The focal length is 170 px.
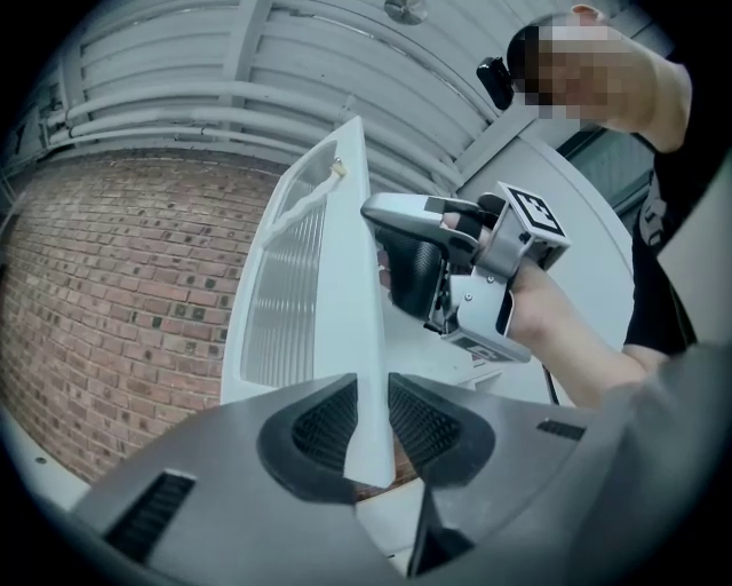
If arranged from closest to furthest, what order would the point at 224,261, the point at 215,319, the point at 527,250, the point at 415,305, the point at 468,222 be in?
the point at 527,250 → the point at 468,222 → the point at 415,305 → the point at 215,319 → the point at 224,261

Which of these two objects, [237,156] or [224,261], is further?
[237,156]

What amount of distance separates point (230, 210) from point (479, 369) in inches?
51.18

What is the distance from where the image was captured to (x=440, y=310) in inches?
6.14

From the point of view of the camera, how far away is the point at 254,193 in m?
0.753

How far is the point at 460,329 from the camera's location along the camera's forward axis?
0.336ft

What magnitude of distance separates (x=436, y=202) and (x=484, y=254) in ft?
0.190

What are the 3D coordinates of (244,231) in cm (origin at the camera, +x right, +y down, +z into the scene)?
(-56.1, -26.9, 65.8)

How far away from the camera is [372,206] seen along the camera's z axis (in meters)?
0.142

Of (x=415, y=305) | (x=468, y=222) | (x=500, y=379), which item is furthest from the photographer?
(x=500, y=379)

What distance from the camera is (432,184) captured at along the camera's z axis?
1.149m

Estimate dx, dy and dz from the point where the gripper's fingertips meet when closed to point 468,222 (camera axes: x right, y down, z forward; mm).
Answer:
(73, -109, 14)

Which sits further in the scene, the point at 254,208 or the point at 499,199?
the point at 254,208

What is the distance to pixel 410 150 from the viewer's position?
899mm

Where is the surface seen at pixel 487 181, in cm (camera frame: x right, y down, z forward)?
(98.9, -91.8, 112.9)

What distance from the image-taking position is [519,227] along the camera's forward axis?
0.319 ft

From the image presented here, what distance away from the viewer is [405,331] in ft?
2.465

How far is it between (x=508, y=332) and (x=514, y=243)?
64mm

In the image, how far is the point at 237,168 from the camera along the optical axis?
756 millimetres

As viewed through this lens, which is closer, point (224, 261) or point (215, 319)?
point (215, 319)

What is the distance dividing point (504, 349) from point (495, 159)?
5.861 ft

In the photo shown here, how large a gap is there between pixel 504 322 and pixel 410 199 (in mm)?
122

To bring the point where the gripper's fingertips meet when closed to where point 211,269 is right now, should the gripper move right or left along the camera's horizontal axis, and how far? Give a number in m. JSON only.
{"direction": "left", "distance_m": 0.623}

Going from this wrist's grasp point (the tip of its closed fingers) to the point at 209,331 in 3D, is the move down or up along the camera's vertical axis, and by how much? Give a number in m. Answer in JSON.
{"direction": "down", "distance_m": 0.084}

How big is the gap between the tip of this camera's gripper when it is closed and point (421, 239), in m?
0.113

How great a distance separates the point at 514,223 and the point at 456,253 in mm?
52

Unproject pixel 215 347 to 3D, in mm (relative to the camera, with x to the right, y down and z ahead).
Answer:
(-518, 190, 457)
